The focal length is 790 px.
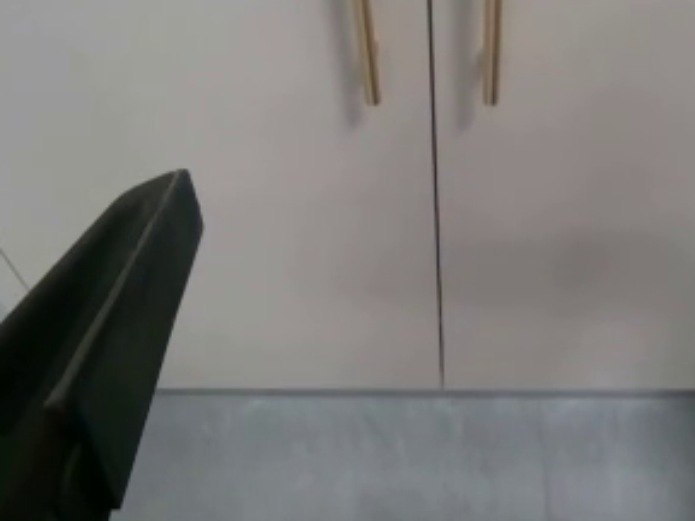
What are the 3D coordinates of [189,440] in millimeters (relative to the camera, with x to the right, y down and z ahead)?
(-187, 215, 973)

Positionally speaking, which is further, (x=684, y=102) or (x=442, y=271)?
(x=442, y=271)

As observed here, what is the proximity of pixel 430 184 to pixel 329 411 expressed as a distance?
457 mm

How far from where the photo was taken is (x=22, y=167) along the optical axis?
0.636 meters

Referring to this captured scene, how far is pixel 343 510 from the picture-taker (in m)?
0.907

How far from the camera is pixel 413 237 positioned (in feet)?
2.167

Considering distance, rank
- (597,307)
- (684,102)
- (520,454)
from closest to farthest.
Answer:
(684,102), (597,307), (520,454)

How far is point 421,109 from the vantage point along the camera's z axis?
54.6 cm

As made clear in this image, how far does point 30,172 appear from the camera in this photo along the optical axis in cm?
63.8

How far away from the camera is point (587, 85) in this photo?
0.513 meters

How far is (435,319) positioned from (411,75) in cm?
30.3

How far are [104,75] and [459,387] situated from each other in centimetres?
50.1

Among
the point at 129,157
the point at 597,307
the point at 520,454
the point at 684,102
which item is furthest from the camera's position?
the point at 520,454

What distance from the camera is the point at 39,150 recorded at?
2.024ft

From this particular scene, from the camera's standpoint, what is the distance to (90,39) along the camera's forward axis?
0.527 m

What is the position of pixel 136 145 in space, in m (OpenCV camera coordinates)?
(-0.157, -0.087, 0.604)

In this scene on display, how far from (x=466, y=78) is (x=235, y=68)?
0.157 metres

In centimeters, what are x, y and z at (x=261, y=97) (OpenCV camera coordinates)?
(-5.9, -11.5, 55.1)

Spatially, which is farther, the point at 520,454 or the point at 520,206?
the point at 520,454

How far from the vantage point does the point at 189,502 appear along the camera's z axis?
3.040ft

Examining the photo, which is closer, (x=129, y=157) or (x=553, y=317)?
(x=129, y=157)

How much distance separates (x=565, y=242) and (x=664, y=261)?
9.4 cm

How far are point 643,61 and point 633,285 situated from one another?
26.1 centimetres
